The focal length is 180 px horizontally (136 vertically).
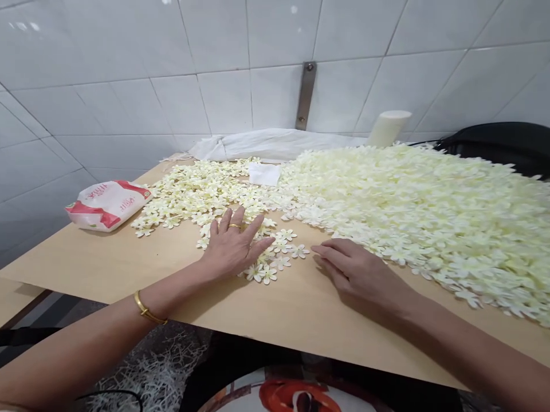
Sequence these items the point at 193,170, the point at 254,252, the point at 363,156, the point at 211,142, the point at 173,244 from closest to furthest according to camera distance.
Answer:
the point at 254,252
the point at 173,244
the point at 363,156
the point at 193,170
the point at 211,142

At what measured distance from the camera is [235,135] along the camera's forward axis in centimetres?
56.2

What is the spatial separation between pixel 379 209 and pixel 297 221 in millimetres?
141

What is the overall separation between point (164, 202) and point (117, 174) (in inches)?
30.08

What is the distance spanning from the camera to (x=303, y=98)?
19.70 inches

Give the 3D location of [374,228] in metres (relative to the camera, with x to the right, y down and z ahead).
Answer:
(0.165, 0.051, 0.333)

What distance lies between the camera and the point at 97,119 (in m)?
0.586

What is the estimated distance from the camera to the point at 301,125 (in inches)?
21.67

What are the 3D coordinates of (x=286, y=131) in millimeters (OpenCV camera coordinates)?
(31, -289, 539)

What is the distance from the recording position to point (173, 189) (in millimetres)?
409

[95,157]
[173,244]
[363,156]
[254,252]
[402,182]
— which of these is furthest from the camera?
[95,157]

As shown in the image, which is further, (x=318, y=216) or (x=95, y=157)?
(x=95, y=157)

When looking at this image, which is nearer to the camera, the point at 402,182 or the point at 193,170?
the point at 402,182

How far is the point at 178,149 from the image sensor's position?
26.17 inches

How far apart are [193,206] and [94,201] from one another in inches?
7.50

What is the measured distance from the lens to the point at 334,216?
0.363 metres

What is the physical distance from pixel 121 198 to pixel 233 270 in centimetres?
31.4

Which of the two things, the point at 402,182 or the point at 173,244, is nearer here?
the point at 173,244

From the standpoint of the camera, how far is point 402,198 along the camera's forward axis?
333 mm

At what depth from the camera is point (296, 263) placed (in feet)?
0.971

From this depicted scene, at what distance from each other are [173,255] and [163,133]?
2.073 feet

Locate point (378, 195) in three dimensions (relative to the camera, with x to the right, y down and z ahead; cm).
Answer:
(17.8, -2.4, 35.0)

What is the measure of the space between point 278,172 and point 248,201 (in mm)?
124
